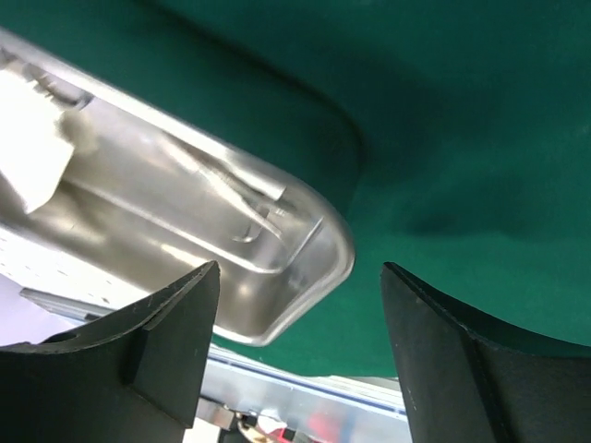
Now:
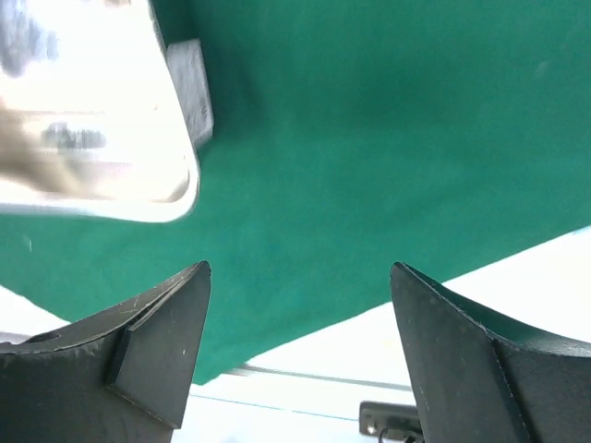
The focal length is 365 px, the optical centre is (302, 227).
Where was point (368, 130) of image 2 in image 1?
[471, 146]
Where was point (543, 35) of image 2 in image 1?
out of view
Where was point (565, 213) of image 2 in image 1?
out of view
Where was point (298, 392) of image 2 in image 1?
hidden
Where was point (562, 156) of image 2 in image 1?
out of view
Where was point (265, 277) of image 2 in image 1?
[352, 301]
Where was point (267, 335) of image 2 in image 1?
[364, 350]
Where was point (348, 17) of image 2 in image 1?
out of view
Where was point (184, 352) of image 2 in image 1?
on the gripper
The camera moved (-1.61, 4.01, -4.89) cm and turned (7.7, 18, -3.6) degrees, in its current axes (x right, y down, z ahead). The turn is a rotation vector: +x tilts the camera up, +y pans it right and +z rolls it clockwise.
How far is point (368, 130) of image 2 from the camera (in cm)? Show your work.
In image 1: (471, 146)
Lens distortion: small
Corrected for the turn = (471, 146) rotated by (-7.7, -18, 3.6) degrees = (347, 208)
Shift in y = 208 - 130 = 78 px
Pixels from centre = 208 - 227 = -19 px
Depth = (focal length * move down - pixels from centre * move ahead) / shift = (365 * 4.01 - (-19) * (-4.89)) / 78 = (1463.65 - 92.91) / 78 = 1370.74 / 78 = 17.6 cm
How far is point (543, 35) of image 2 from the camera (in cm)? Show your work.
In image 1: out of view, so can't triangulate
Depth by eye: about 13.7 cm
